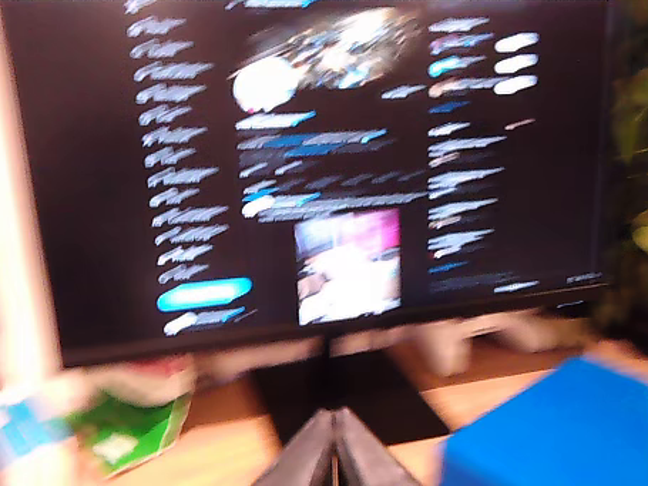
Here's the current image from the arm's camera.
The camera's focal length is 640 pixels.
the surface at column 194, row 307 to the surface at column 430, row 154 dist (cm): 25
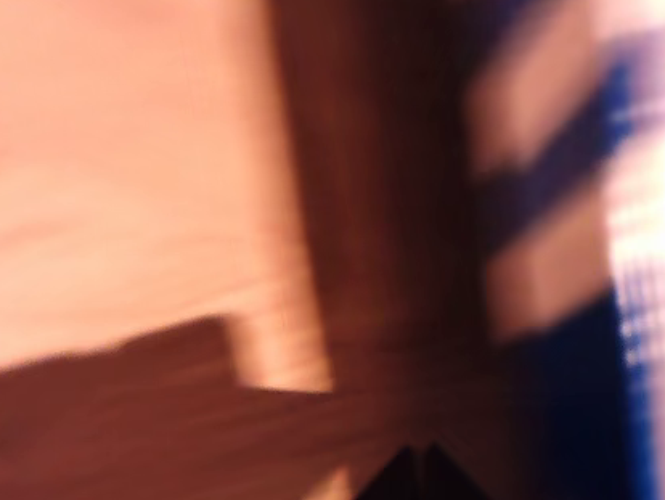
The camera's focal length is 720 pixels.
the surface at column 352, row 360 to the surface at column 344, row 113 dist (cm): 6
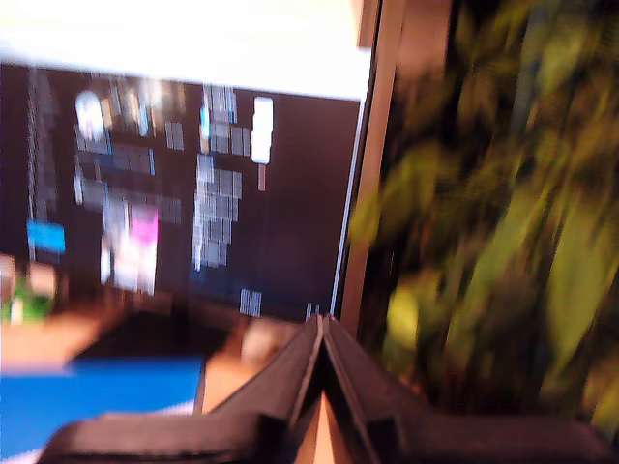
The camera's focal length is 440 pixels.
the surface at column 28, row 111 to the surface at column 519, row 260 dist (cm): 62
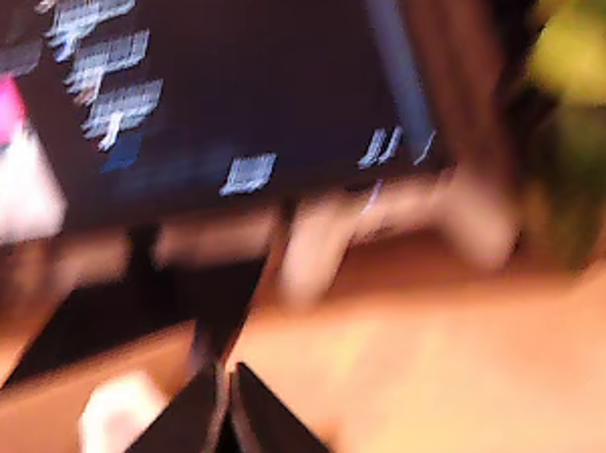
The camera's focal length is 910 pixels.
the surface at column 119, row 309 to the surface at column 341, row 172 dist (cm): 28
